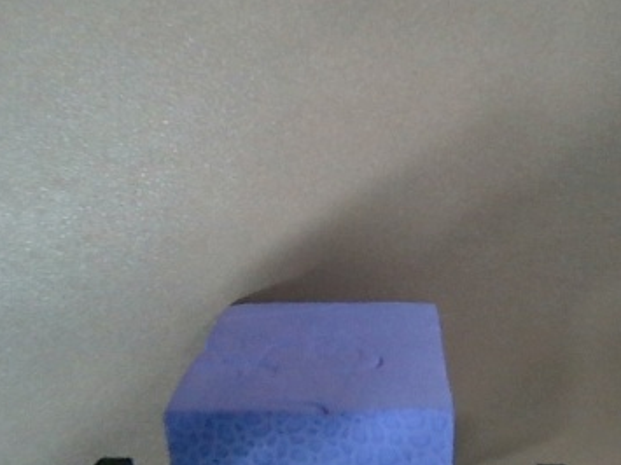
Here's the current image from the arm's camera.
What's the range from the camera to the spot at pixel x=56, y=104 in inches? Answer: Its depth is about 7.3 in.
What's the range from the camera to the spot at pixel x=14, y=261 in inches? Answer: Its depth is about 7.8 in.
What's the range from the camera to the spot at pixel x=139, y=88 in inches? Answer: Its depth is about 7.2 in.
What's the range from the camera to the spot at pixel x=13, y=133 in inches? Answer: Its depth is about 7.4 in.
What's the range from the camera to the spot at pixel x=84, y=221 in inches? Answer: Its depth is about 7.6 in.
